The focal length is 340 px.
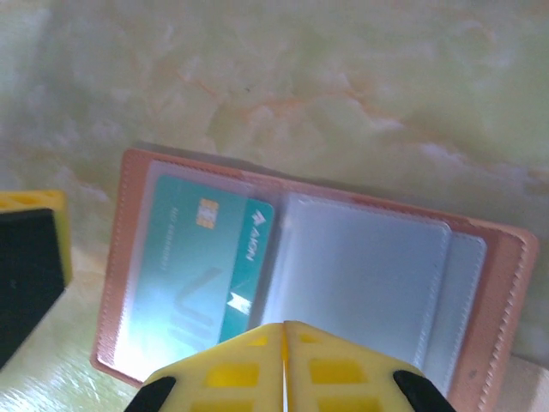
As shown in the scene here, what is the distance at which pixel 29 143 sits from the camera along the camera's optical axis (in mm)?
175

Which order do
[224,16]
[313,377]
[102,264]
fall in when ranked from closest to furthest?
[313,377]
[224,16]
[102,264]

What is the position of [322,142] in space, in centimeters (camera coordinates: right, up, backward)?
(1.8, 2.5, -12.7)

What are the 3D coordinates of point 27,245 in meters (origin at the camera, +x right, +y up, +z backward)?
(-0.082, -0.013, -0.108)

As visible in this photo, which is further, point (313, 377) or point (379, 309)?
point (379, 309)

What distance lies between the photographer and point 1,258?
0.101 m

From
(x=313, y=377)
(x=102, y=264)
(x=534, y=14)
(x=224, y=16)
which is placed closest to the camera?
(x=313, y=377)

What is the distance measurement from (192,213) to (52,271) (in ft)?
0.181

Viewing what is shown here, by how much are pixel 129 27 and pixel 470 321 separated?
0.187m

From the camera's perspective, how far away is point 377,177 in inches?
4.78

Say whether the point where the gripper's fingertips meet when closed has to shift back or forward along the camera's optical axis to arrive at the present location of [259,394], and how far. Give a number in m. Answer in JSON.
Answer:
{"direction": "back", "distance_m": 0.035}

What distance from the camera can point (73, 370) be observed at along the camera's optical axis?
16.9cm

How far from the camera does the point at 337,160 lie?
4.95 inches

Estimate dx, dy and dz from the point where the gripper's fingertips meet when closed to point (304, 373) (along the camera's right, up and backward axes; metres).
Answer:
(0.004, 0.004, 0.028)

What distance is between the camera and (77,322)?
167 millimetres

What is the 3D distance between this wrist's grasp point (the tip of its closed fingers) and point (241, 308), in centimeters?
4.8

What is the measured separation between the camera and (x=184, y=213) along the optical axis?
14.6cm

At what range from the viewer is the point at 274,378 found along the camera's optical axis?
6.3 cm

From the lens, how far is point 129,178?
0.156m

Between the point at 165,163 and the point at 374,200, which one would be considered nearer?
the point at 374,200

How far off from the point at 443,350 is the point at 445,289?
2.2cm

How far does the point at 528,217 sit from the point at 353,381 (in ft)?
0.269

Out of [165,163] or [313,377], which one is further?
[165,163]

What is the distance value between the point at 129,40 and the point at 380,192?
133 mm

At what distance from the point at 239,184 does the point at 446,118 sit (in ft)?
0.263

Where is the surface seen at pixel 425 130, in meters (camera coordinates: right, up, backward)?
(0.052, 0.026, -0.116)

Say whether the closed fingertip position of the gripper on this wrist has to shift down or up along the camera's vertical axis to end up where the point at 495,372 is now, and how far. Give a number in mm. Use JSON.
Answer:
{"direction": "down", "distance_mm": 19}
